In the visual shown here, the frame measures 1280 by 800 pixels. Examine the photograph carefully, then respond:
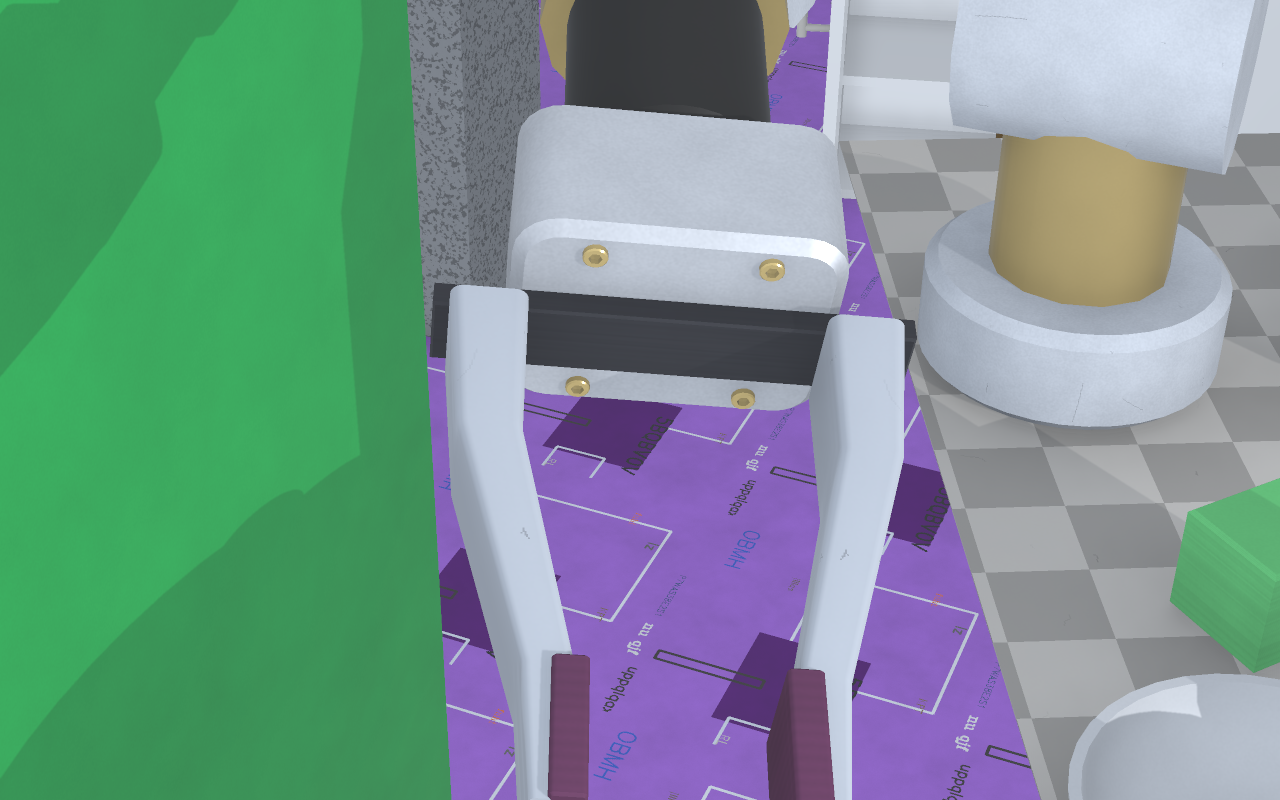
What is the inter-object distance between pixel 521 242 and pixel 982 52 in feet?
0.806

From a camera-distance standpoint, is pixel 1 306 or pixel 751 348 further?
pixel 1 306

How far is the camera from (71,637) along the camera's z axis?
25.35 inches

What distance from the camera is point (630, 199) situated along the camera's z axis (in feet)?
1.291

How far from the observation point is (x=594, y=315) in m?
0.395

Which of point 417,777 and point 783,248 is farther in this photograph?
point 417,777

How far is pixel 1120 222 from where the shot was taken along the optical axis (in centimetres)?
61.8

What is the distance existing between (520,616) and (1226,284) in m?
0.378

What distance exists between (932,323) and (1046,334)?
0.146ft

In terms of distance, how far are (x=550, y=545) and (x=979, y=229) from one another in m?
1.399

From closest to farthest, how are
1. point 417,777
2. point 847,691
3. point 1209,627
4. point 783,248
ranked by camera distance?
point 847,691, point 783,248, point 1209,627, point 417,777

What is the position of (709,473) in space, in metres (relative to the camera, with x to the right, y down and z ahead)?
(0.073, 0.077, 2.146)

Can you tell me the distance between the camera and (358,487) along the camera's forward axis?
0.810 m

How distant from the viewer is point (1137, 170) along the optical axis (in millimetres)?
609

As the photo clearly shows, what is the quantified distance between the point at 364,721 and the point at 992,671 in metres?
1.126

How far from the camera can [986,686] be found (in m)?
1.880

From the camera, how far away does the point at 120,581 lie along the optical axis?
2.175 feet

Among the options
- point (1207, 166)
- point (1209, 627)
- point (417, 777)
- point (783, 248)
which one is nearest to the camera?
point (783, 248)

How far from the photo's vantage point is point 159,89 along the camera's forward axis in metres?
0.619

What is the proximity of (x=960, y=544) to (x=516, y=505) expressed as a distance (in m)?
1.735

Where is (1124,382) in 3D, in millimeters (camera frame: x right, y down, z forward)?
(148, -5, 627)

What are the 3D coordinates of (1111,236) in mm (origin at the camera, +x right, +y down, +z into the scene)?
(142, -49, 620)
